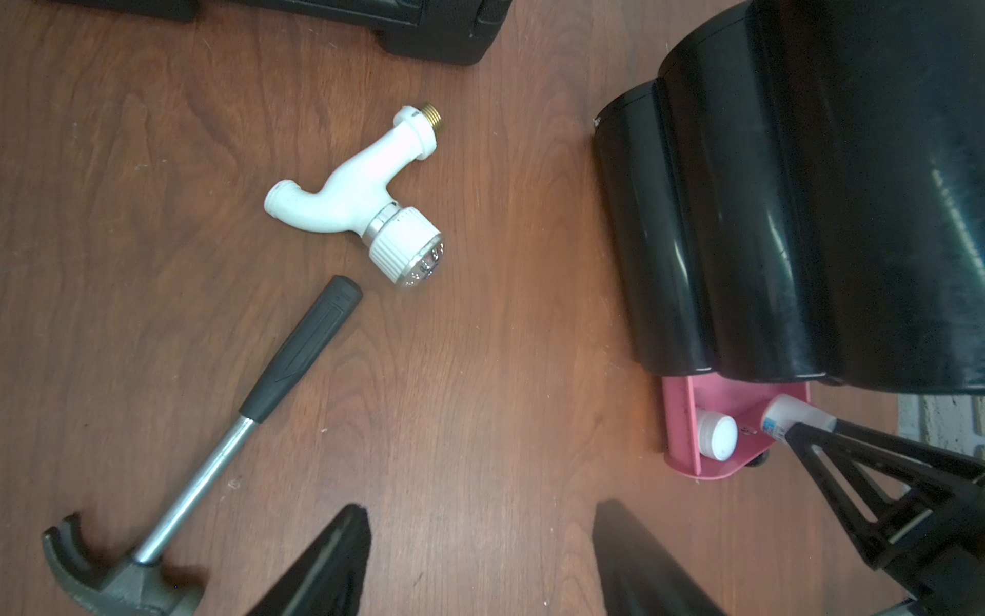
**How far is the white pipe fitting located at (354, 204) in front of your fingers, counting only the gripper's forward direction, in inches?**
Approx. 4.9 inches

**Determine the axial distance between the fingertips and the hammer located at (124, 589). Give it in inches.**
Approx. 0.6 inches

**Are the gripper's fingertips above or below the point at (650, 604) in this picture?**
Above

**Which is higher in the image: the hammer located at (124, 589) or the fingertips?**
The fingertips

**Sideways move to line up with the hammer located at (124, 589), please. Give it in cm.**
Left: 14.8 centimeters

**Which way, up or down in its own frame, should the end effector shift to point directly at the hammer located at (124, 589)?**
Down

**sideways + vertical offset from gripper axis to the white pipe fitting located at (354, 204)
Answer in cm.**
Left: 6.9 centimeters / up: 5.5 centimeters

